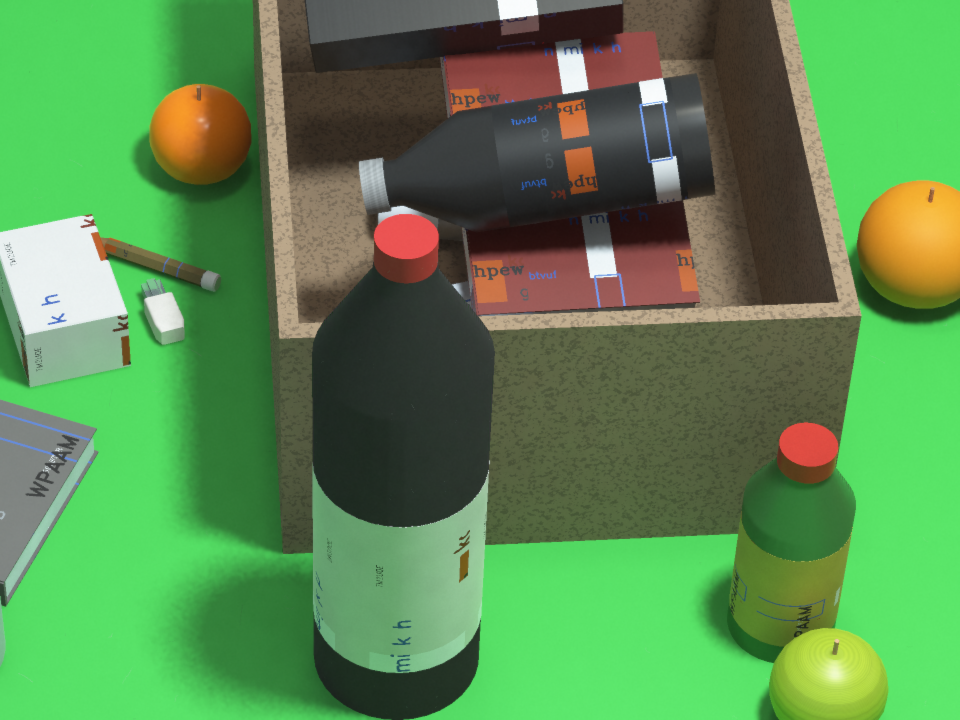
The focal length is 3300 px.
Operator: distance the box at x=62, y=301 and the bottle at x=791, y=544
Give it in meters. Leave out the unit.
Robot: 0.45
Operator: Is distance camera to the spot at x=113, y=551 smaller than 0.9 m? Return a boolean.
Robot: False
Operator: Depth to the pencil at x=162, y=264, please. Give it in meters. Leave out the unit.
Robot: 1.94
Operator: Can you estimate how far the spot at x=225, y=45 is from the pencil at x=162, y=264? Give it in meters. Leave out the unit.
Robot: 0.21
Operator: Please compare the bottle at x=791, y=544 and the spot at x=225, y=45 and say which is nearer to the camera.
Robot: bottle at x=791, y=544
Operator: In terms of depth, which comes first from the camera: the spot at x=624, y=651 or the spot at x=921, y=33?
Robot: spot at x=624, y=651
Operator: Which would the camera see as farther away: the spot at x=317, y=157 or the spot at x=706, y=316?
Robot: spot at x=317, y=157
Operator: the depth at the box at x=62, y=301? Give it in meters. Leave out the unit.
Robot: 1.87
